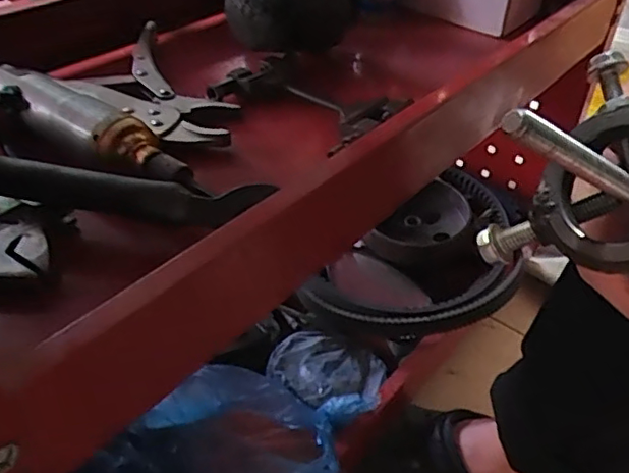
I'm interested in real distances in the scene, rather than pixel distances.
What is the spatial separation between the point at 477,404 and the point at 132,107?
52.2 centimetres

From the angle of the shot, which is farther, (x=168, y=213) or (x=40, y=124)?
(x=40, y=124)

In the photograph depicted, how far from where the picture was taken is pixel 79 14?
0.47m

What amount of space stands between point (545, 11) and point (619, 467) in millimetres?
443

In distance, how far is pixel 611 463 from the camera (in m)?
0.46

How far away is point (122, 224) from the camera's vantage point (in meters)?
0.32

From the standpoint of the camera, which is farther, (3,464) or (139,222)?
(139,222)

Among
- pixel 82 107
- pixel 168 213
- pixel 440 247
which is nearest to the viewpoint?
pixel 168 213

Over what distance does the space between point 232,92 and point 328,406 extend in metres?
0.27

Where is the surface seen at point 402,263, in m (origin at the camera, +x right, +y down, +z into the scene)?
(0.096, 0.029, 0.643)

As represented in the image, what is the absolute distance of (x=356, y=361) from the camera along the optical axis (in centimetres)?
59.0

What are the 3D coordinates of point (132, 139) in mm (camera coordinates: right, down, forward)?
(-107, -57, 348)

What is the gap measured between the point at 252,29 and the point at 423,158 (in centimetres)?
18.4

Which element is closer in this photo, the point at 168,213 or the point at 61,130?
the point at 168,213

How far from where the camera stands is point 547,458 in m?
0.49

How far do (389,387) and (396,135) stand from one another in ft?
0.96

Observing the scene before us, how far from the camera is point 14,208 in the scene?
1.073ft

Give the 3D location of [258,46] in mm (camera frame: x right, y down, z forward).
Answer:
(-45, -150, 464)

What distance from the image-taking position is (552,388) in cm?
50.7

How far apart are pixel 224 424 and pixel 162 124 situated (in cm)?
22.5

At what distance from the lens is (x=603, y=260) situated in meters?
0.17

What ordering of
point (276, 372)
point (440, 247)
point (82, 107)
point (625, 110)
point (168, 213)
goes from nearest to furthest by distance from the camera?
1. point (625, 110)
2. point (168, 213)
3. point (82, 107)
4. point (276, 372)
5. point (440, 247)

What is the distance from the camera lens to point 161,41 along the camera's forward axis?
1.740 ft
